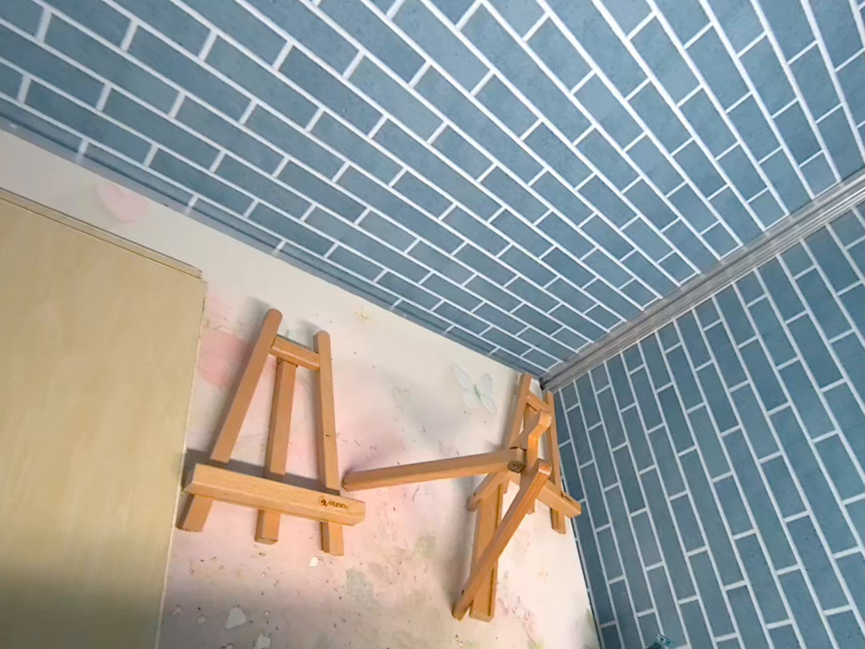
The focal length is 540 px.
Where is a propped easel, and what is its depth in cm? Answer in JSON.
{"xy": [211, 483], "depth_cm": 51.7}
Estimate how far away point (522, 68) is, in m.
0.635
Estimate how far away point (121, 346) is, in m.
0.543
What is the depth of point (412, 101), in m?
0.650
